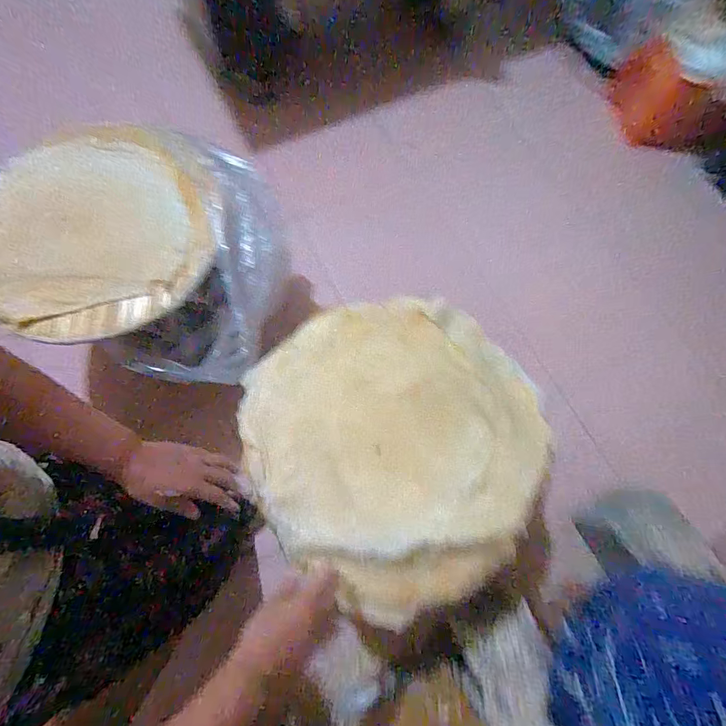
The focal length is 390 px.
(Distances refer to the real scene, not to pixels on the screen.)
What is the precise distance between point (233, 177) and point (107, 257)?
30.5 cm

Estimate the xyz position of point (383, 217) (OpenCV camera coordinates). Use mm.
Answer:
(48, -347, 936)

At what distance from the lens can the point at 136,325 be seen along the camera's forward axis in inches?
29.85

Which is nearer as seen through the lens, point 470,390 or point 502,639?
point 470,390

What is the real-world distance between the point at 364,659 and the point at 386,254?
1.003 metres

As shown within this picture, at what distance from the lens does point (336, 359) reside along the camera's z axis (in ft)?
2.353

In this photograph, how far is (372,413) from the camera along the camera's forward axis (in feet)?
2.240

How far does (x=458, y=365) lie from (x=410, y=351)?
0.086m

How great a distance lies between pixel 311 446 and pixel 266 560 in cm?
18.0

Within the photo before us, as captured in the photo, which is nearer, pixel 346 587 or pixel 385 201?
pixel 346 587

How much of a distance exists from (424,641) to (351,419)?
24.57 inches

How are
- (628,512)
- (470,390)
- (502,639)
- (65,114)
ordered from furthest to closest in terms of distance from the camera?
1. (628,512)
2. (502,639)
3. (65,114)
4. (470,390)

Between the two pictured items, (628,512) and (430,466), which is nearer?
(430,466)

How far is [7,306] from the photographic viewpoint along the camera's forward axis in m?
0.690

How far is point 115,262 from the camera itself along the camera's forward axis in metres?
0.761

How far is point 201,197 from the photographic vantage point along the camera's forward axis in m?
0.793

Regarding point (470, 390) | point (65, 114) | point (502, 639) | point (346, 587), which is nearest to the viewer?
point (346, 587)

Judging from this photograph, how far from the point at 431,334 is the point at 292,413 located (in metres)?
0.282

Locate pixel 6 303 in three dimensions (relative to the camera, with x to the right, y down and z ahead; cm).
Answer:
(-65.3, -10.9, 69.1)

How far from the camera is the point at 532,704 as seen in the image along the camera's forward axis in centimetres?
77.9

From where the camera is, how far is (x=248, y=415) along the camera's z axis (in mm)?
670

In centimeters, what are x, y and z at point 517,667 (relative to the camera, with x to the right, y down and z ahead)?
(31.7, 62.9, 83.2)

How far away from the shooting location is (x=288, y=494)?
620 mm
